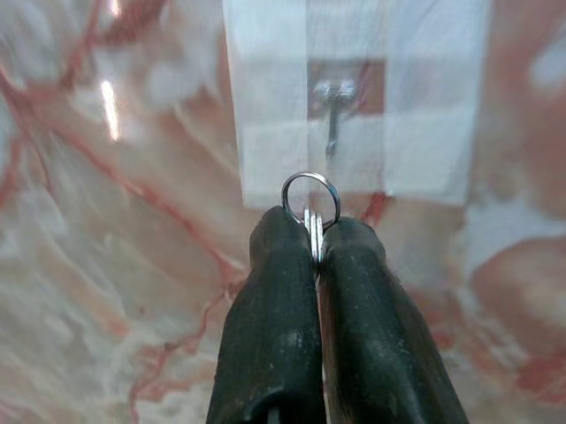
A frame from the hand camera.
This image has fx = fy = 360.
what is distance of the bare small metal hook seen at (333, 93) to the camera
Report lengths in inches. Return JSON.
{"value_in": 6}

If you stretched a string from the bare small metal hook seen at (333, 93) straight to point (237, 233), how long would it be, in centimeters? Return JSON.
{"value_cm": 9}

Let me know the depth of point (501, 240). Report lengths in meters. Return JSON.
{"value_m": 0.16}

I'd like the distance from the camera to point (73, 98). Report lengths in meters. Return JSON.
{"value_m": 0.18}

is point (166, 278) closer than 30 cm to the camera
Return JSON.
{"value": true}

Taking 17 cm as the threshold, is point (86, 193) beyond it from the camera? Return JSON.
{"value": true}

